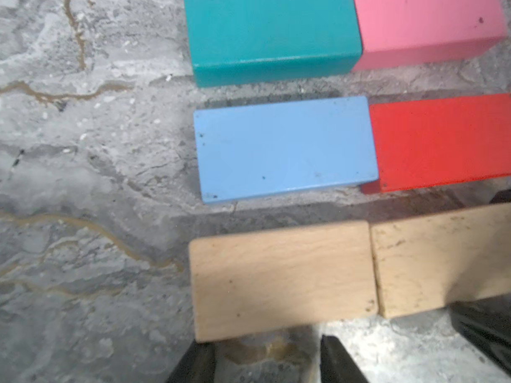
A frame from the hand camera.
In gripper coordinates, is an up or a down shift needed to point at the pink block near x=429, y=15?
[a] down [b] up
b

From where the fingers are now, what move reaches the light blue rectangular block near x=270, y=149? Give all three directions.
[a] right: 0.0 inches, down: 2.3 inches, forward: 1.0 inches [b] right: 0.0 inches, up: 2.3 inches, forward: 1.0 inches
b

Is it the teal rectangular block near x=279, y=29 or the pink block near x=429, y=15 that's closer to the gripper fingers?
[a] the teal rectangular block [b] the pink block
a

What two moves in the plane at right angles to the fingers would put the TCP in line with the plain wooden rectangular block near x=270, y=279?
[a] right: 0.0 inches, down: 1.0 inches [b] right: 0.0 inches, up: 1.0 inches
b

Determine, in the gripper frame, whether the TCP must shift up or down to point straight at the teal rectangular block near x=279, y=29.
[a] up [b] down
a

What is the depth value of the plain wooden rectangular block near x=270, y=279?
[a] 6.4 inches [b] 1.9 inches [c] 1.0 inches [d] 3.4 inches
d

